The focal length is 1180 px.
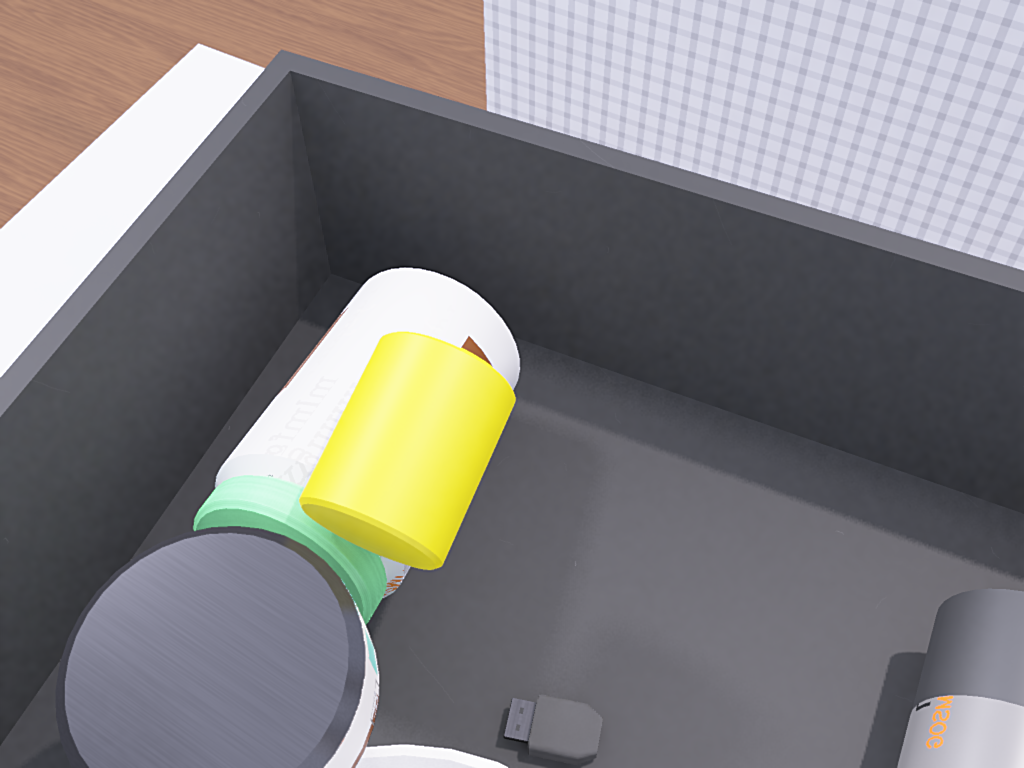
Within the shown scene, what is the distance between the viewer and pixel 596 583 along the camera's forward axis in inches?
17.67

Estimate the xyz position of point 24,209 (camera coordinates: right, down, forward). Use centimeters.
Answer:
(-23.6, -8.5, 57.0)

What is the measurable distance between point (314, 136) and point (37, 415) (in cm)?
16.3

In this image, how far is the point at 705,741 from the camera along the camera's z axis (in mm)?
413

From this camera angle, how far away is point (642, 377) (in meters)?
0.501

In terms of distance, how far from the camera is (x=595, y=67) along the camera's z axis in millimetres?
963

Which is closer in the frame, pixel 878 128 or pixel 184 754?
pixel 184 754

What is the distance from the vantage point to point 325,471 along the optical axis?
34.1 cm

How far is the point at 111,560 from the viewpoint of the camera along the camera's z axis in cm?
44.3

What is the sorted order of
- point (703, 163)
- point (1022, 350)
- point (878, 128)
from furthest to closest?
point (703, 163)
point (878, 128)
point (1022, 350)

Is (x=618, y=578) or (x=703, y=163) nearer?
(x=618, y=578)

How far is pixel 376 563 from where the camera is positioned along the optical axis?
381mm

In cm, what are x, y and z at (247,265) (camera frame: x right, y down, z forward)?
(-10.5, -4.7, 46.5)

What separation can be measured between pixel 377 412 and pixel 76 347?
10.9cm

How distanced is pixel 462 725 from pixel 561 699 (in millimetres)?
37

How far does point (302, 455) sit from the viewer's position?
14.93 inches

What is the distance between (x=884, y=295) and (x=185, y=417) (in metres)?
0.265
